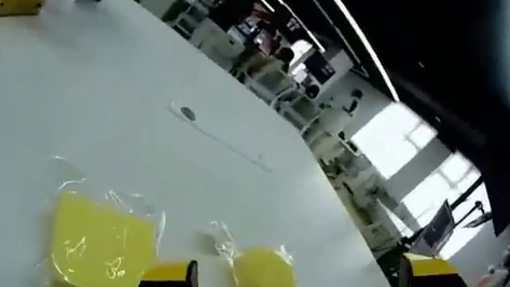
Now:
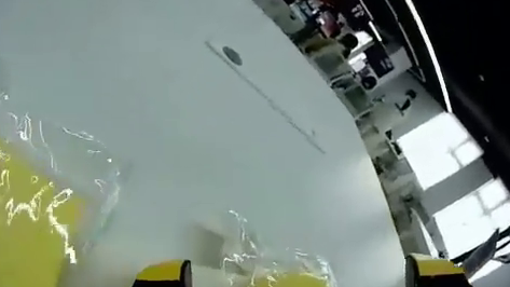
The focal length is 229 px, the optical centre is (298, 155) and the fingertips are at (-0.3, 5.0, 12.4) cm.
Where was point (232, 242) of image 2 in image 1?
[220, 239]
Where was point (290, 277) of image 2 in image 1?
[259, 251]
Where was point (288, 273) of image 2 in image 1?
[257, 249]
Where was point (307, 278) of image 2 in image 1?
[271, 252]
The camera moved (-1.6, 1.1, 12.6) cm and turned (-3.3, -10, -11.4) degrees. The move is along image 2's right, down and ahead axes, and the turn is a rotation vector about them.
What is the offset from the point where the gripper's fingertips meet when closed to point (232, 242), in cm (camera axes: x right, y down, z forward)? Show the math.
Match in image 1: (220, 239)
Lens distortion: too large to triangulate
Depth ≈ 15.7 cm
Right of the camera ≈ -4.9 cm
Down from the camera ≈ 6.5 cm
From the fingertips = (right, down, depth) - fingertips = (-4.9, 6.5, 15.7) - (-0.3, 5.0, 12.4) = (-4.6, 1.5, 3.3) cm
Would closing now pinch that exact spot? no
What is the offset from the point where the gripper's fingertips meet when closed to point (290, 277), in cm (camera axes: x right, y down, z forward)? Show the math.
Match in image 1: (259, 251)
Lens distortion: noticeable, but triangulation still works here
Corrected for the turn = (259, 251) rotated by (3.3, 10, 11.4) degrees = (283, 229)
Disparity in y = 229 - 277 = -48 px
Pixels from centre = 229 - 155 = 74 px
Depth = (focal length * move down - pixels from centre * move ahead) / disparity = (229 * 1.1 - 74 * 12.6) / (-48) = (251.9 - 932.4) / (-48) = -680.5 / (-48) = 14.2 cm
Right of the camera ≈ -0.6 cm
Down from the camera ≈ 8.5 cm
From the fingertips = (right, down, depth) - fingertips = (-0.6, 8.5, 14.2) - (-0.3, 5.0, 12.4) = (-0.3, 3.5, 1.8) cm
Would closing now pinch that exact spot? no
